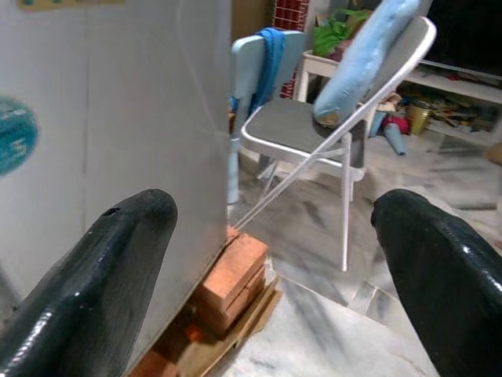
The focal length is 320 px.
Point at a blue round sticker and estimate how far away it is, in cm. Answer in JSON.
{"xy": [18, 121], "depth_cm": 27.0}
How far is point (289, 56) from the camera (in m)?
1.146
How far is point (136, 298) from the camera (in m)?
0.075
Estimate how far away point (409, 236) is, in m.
0.083
